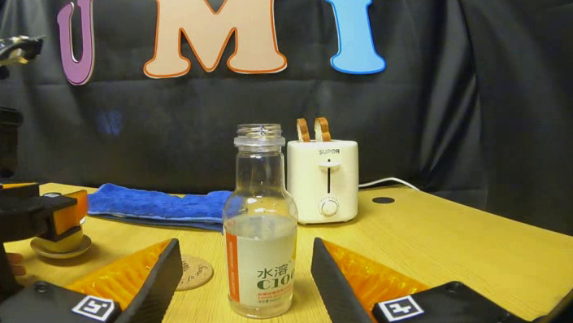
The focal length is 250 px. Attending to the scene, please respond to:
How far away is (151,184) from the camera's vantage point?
606 mm

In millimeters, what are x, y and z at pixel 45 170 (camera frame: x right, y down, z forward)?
(-758, 56, 483)

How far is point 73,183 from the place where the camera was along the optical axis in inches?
21.52

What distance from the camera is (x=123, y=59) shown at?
1.600 feet

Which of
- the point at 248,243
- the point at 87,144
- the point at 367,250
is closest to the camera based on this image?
the point at 248,243

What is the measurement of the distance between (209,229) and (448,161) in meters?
0.843

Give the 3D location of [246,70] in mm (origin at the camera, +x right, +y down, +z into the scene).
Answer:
(-94, -255, 568)

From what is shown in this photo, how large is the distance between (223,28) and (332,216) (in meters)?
0.555

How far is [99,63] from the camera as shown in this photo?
47.0 cm

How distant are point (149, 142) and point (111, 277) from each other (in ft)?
1.898

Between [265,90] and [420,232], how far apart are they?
51.3 centimetres

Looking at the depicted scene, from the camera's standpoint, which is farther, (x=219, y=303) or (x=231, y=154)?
(x=231, y=154)

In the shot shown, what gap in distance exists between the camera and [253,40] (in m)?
0.547

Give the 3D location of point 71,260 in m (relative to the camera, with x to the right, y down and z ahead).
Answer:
(-0.294, 0.176, 0.211)

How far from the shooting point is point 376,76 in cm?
63.6

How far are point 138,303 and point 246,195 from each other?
0.129 metres

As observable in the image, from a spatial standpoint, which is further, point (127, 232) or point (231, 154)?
point (231, 154)

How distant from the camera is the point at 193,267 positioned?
11.15 inches

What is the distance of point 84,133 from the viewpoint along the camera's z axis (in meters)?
0.518

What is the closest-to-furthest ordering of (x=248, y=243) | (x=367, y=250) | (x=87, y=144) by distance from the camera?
(x=248, y=243) → (x=367, y=250) → (x=87, y=144)

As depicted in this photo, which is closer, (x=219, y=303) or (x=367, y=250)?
(x=219, y=303)

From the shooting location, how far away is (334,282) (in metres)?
0.106

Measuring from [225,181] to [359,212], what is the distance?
354 mm
